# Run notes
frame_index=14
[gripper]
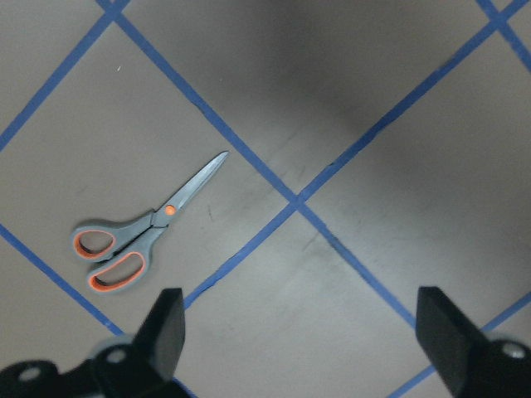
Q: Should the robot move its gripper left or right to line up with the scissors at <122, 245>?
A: left
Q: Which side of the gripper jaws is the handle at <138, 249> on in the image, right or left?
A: left
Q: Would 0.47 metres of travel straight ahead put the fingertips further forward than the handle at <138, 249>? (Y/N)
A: Y
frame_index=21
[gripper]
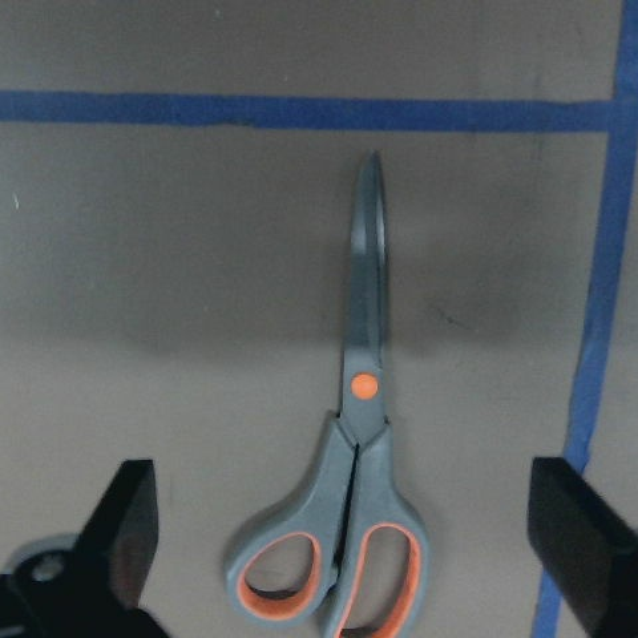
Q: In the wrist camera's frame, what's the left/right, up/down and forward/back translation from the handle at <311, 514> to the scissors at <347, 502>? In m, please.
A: 0.014 right, 0.004 up, 0.004 forward
